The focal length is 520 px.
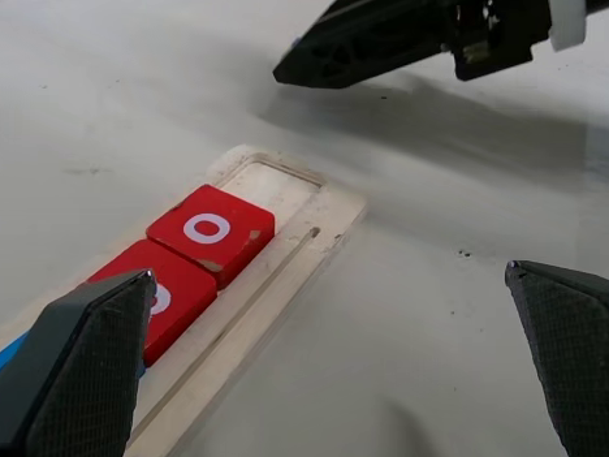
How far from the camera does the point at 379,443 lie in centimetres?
12.6

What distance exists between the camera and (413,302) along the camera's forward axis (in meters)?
0.163

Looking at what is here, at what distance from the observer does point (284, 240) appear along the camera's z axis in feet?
0.584

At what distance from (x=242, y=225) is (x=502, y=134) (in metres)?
0.140

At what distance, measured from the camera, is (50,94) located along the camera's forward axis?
0.806 feet

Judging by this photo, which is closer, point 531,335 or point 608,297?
point 608,297

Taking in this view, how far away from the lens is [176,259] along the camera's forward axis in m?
0.158

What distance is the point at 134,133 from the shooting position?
22.6 cm

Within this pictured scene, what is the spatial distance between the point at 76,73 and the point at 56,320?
228 millimetres

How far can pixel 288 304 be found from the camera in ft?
0.519

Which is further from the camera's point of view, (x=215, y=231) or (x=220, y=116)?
(x=220, y=116)

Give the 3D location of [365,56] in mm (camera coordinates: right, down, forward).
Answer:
(26, -72, 220)

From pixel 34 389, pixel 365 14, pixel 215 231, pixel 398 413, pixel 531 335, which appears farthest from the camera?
pixel 365 14

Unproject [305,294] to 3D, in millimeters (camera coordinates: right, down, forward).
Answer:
(0, 22, 164)

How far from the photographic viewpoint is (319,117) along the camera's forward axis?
0.243m

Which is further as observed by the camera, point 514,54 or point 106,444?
point 514,54

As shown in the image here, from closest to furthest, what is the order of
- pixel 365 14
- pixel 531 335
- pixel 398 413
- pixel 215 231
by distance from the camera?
pixel 531 335 < pixel 398 413 < pixel 215 231 < pixel 365 14

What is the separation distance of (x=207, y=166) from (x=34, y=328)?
0.482ft

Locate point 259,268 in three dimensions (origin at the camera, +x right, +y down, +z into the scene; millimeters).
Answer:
(-15, 13, 167)

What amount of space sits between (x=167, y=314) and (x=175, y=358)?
13 millimetres

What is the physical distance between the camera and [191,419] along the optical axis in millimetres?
125

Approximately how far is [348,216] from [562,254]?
0.257 ft

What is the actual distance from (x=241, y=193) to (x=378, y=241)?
56mm
